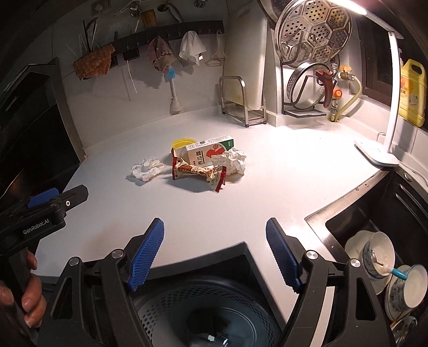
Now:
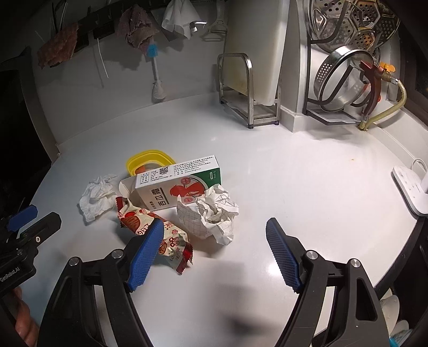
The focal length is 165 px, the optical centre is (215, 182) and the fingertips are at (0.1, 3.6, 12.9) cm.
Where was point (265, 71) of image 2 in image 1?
[253, 87]
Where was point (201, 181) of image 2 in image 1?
[224, 147]
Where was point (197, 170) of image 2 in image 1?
[221, 140]
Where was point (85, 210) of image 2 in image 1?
[139, 176]
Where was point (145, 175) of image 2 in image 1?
[191, 145]
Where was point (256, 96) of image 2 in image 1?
[248, 104]
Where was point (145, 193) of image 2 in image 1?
[192, 154]
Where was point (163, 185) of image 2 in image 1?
[203, 149]
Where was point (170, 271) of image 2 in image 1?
[211, 192]
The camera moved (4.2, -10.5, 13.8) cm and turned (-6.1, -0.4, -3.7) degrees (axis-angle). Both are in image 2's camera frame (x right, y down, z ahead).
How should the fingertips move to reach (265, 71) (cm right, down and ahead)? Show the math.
In image 1: (253, 87)
Lens distortion: too large to triangulate
Estimated depth: about 23.2 cm
Right of the camera: about 8.8 cm
Down from the camera: about -19.6 cm
Offset = (right, down, depth) - fingertips = (8.8, -19.6, 23.2) - (0.1, 3.6, 12.9) = (8.7, -23.2, 10.3) cm
Between the fingers? no
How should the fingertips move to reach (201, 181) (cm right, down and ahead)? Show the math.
In image 1: (224, 147)
Lens distortion: small
With the camera's turn undone = (224, 147) rotated by (6.1, 0.4, 3.7) degrees = (228, 129)
Disparity in y = 129 - 181 = -52 px
Pixels from centre = 129 - 182 = -53 px
Depth = (focal length * move down - pixels from centre * move ahead) / disparity = (165 * (-10.5) - (-53) * 13.8) / (-52) = (-1732.5 - (-731.4)) / (-52) = -1001.1 / (-52) = 19.3 cm
Right of the camera: about -1.5 cm
Down from the camera: about 0.0 cm
Offset = (right, down, depth) - fingertips = (-1.5, 0.0, 19.3) - (0.1, 3.6, 12.9) = (-1.6, -3.6, 6.4) cm
Between the fingers? no
